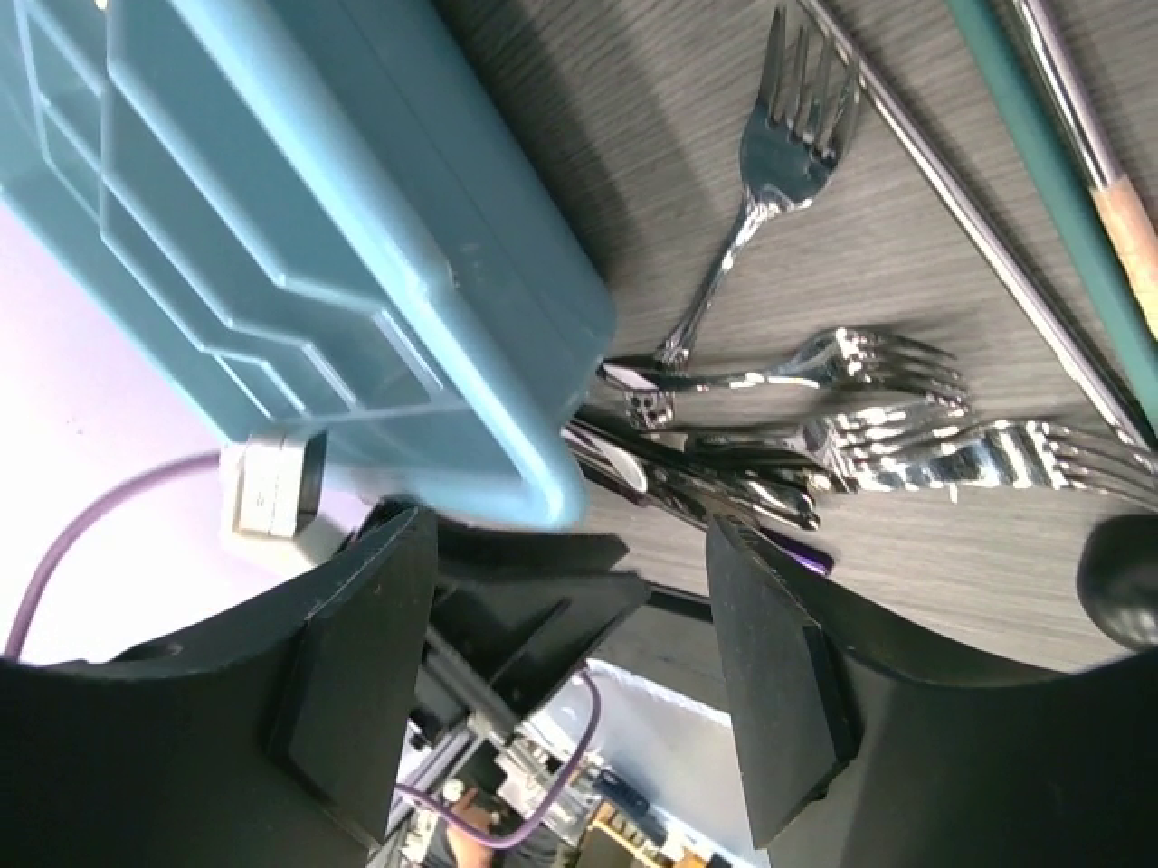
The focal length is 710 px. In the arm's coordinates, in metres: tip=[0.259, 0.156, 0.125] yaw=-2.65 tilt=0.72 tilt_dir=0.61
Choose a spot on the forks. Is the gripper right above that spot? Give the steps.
Forks: at (851, 371)
Going straight down, the gripper lands at: (834, 255)
Gap right in the picture ~ 0.017 m
Gap up in the picture ~ -0.036 m
Picture right, in the arm's axes = (cos(yaw), sin(yaw)) = (cos(-2.65), sin(-2.65)) = (-0.882, -0.472)
Picture up, in the arm's axes = (-sin(yaw), cos(yaw)) = (0.472, -0.882)
Move = gap right * picture right + gap up * picture up = 0.017 * (-0.882, -0.472) + (-0.036) * (0.472, -0.882) = (-0.032, 0.024) m
New position = tip + move = (0.259, 0.156) + (-0.032, 0.024) = (0.227, 0.180) m
Length of the move = sqrt((-0.032)**2 + 0.024**2) = 0.040 m
Lined up (within 0.02 m)? 0.040 >= 0.02, so no
